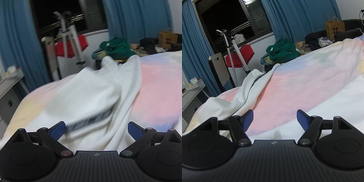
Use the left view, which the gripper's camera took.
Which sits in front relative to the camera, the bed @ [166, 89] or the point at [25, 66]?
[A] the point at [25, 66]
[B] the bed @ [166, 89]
B
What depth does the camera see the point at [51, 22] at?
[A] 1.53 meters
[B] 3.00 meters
A
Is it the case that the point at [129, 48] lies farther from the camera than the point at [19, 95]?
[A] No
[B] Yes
A
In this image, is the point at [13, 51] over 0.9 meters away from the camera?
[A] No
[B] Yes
B
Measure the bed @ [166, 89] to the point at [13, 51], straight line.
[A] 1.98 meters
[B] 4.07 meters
A
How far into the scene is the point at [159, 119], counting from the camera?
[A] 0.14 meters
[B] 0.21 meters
B
